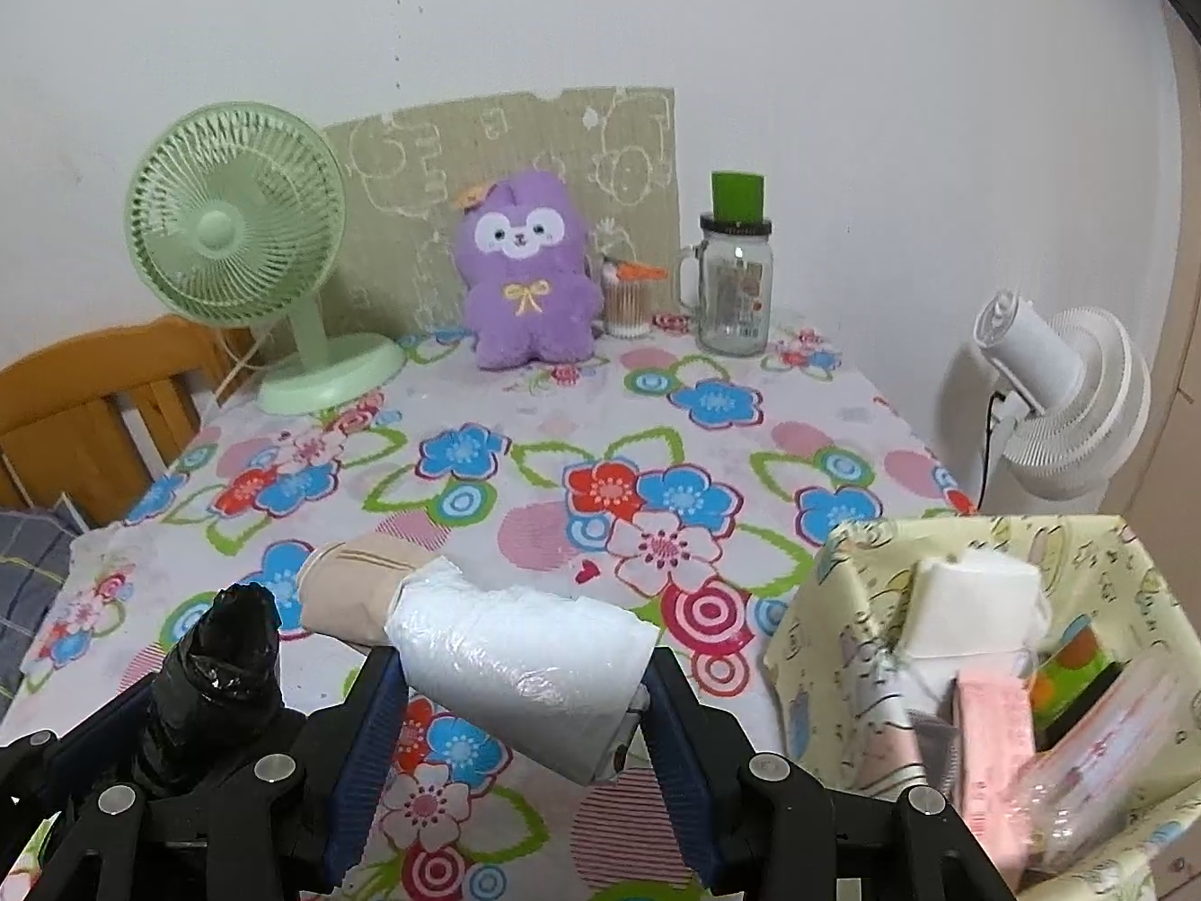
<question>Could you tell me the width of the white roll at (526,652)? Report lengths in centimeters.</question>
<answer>about 3.2 cm</answer>
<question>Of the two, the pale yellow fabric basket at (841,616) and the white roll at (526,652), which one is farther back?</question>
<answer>the pale yellow fabric basket</answer>
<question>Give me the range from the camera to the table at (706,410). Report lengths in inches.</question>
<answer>about 17.4 in</answer>
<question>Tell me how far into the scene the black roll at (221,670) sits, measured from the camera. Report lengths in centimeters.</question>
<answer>about 10.4 cm</answer>
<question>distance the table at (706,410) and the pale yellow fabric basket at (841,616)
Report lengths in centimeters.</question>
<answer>about 31.3 cm</answer>
